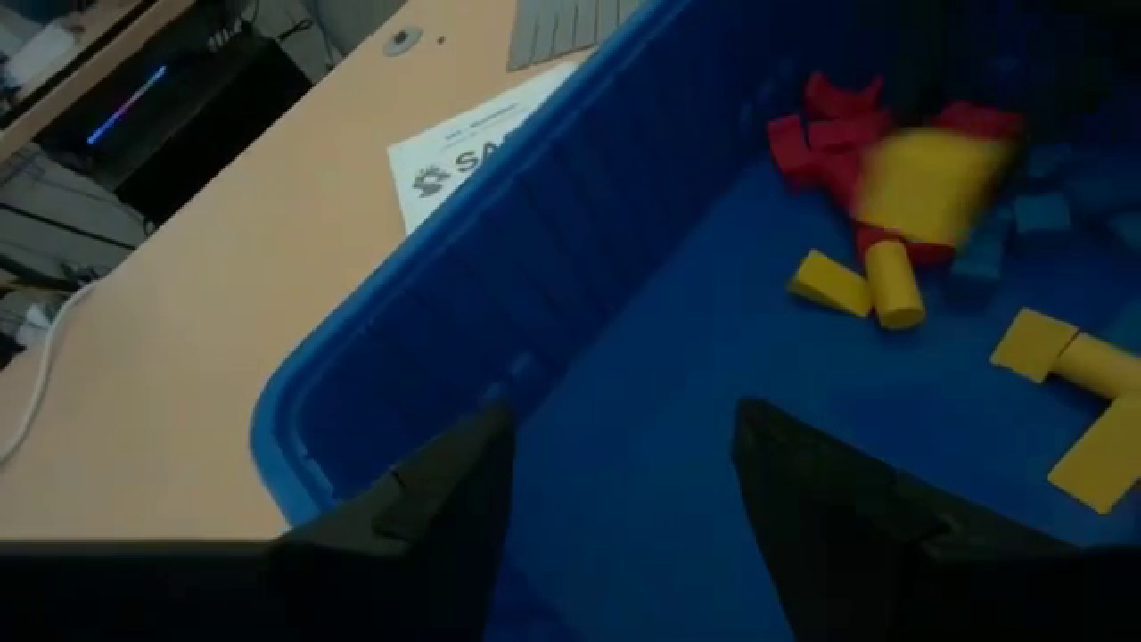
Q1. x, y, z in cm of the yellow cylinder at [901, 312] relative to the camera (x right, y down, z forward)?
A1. (22.8, -0.9, 40.0)

